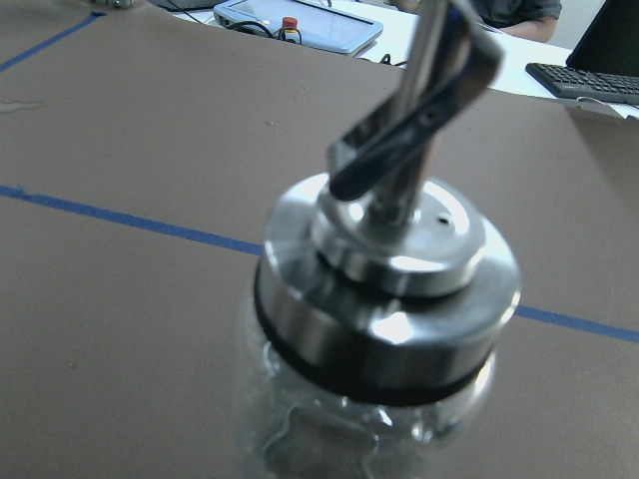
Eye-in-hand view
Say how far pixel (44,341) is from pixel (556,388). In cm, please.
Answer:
29
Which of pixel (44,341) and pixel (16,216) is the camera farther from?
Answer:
pixel (16,216)
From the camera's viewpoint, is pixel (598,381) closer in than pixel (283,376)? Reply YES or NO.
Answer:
NO.
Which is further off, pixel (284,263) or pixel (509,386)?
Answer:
pixel (509,386)
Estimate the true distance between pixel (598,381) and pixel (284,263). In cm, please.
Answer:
24
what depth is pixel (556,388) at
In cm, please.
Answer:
27
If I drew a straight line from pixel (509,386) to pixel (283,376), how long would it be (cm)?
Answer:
16
